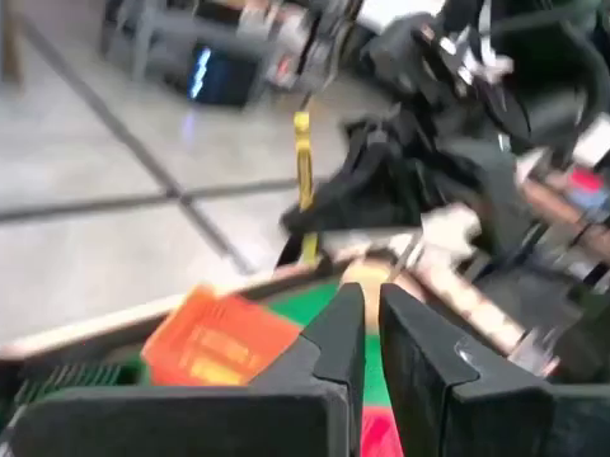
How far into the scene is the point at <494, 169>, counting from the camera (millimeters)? 201 mm.
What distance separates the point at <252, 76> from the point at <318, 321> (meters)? 3.131 m.
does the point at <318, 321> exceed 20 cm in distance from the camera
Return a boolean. False
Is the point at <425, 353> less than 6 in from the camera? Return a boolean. True
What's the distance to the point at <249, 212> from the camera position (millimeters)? 2275 mm.
